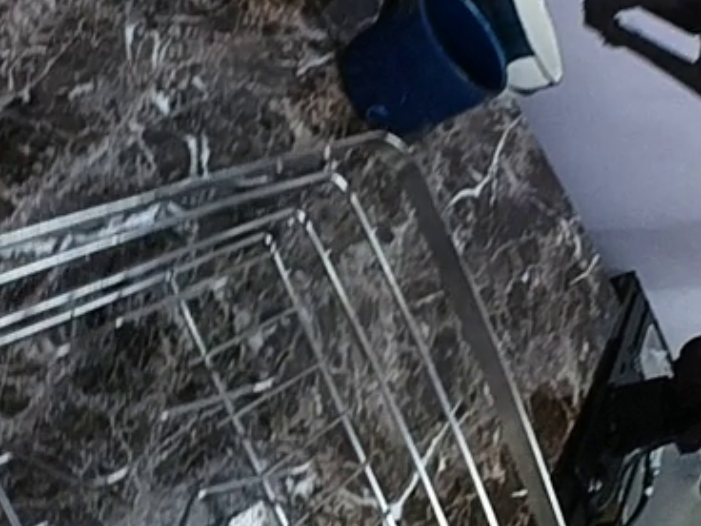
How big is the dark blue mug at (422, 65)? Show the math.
Real size ~ 8.5 cm
Edge pixels: (376, 19), (467, 110)
Apparent size = sqrt((467 - 376)**2 + (110 - 19)**2) = 129 px
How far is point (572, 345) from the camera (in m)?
0.543
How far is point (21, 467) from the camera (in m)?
0.246
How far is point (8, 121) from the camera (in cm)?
28.3
